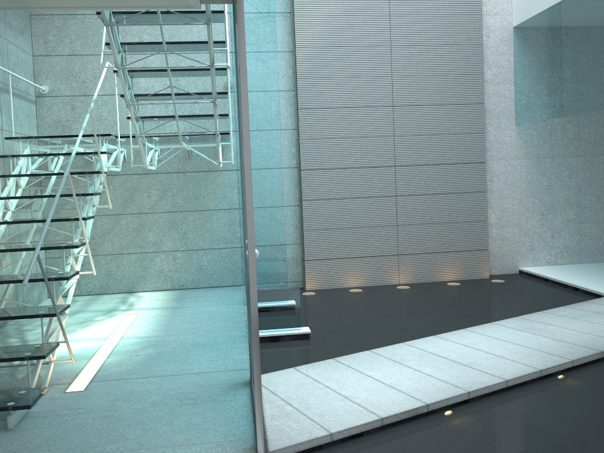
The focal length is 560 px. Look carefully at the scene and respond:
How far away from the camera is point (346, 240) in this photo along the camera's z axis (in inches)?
230

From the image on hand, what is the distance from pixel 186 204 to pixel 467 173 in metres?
2.97

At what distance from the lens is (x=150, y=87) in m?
5.64

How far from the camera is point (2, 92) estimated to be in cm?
472

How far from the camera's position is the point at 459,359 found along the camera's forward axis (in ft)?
10.9

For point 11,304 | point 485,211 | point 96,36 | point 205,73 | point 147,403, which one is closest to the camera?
point 147,403

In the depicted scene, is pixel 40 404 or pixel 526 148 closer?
pixel 40 404

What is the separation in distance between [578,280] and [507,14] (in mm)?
2920

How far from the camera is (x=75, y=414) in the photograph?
9.02 ft

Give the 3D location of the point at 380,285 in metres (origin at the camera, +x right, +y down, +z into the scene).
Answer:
(0.83, 0.62, 5.92)

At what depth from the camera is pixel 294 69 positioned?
5.77 meters

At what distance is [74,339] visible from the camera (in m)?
4.09

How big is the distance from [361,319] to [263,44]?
2.26 m

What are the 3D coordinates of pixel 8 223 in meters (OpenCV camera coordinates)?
(-1.91, -0.02, 3.64)

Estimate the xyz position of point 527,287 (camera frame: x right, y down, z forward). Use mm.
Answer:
(2194, 593, 5524)

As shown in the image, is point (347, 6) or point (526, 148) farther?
point (526, 148)

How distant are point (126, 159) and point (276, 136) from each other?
2.33m

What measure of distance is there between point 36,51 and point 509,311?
5025 mm

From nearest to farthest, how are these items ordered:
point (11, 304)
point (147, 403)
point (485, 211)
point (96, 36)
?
point (147, 403)
point (11, 304)
point (96, 36)
point (485, 211)

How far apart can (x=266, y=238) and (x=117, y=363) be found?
1280 mm

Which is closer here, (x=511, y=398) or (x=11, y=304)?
(x=511, y=398)

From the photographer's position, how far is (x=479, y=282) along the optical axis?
5.87 metres

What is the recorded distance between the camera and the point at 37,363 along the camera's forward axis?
298 cm
